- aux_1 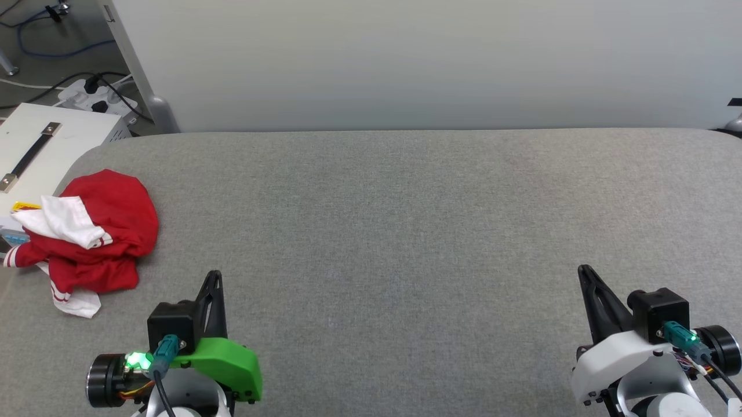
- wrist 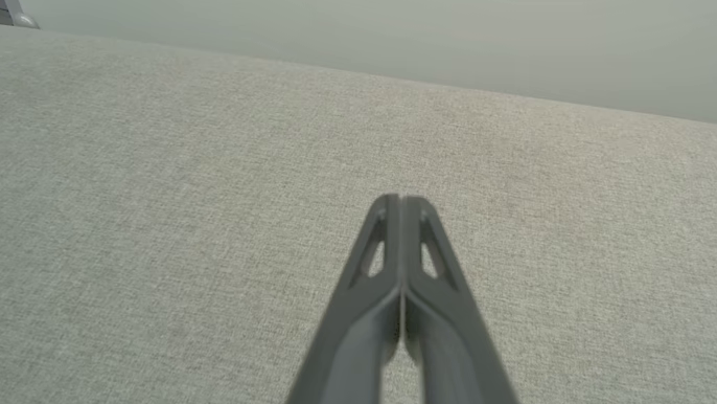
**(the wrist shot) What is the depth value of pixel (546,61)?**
60.5 centimeters

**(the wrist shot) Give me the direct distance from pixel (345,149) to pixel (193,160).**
9.9 centimeters

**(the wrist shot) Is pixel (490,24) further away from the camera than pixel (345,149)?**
yes

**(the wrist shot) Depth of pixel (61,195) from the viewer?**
30.6 centimeters

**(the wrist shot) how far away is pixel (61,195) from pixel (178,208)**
7.1 centimeters

